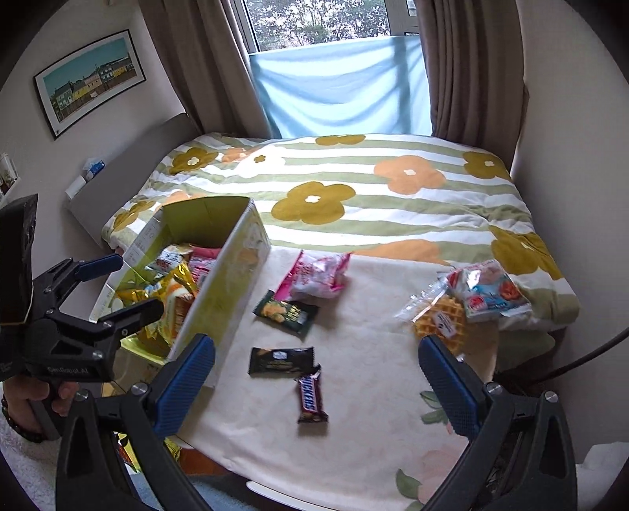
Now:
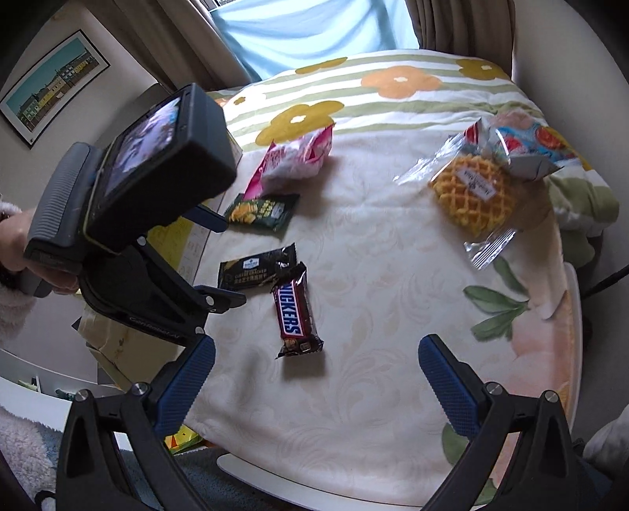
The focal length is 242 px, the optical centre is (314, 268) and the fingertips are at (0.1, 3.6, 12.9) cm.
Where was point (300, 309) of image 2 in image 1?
[316, 395]
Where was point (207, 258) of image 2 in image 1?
[239, 339]
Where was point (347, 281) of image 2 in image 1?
[347, 379]
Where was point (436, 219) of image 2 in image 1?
[412, 344]
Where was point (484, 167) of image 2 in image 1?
[454, 310]
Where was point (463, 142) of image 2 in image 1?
[445, 283]
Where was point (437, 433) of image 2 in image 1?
[393, 474]
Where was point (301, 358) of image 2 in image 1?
[312, 424]
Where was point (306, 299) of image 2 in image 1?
[319, 388]
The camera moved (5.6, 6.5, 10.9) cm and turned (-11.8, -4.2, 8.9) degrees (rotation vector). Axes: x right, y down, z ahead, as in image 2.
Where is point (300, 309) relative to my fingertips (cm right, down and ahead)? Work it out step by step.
In image 1: (316, 395)
Lens distortion: too large to triangulate
Estimated depth ≈ 19.7 cm
Right of the camera = (x - centre x) * depth / focal length = (300 - 314) * 19.7 / 242 = -1.1 cm
Down from the camera = (y - centre y) * depth / focal length = (309 - 268) * 19.7 / 242 = 3.3 cm
From the fingertips = (right, down, depth) - fingertips = (-1.1, 3.3, 19.7) - (0.1, 3.6, 12.9) = (-1.2, -0.3, 6.8) cm
Between the fingers? no
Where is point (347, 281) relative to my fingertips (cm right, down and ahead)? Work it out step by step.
In image 1: (347, 379)
Lens distortion: too large to triangulate
Estimated depth ≈ 21.1 cm
Right of the camera = (x - centre x) * depth / focal length = (347 - 314) * 21.1 / 242 = 2.9 cm
Down from the camera = (y - centre y) * depth / focal length = (281 - 268) * 21.1 / 242 = 1.1 cm
From the fingertips = (right, down, depth) - fingertips = (2.9, 1.1, 21.1) - (0.1, 3.6, 12.9) = (2.8, -2.5, 8.2) cm
Between the fingers? no
